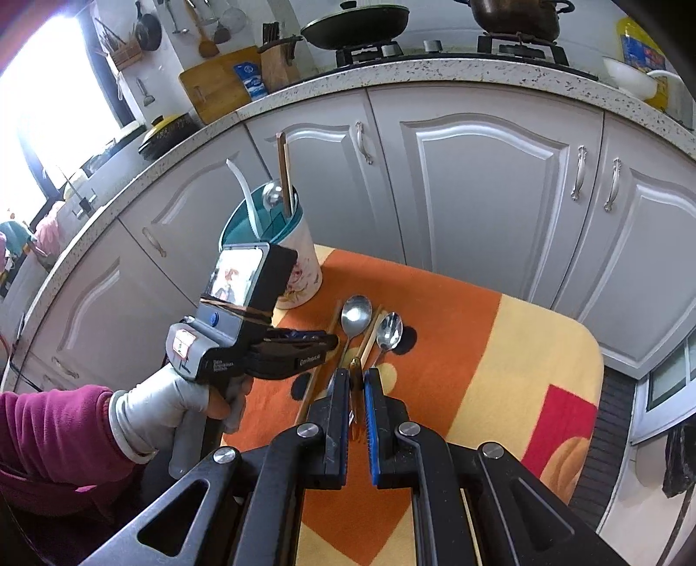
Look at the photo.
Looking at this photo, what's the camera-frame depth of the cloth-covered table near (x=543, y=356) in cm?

23.4

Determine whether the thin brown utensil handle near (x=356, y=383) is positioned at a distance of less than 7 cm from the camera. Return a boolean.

False

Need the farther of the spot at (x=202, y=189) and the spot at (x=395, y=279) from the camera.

spot at (x=202, y=189)

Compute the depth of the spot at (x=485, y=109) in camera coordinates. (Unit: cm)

31.4

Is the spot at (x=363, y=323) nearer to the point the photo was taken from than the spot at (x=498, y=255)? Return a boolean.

True

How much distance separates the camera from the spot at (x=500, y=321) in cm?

27.5

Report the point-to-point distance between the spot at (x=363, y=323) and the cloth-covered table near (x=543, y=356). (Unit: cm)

21.5

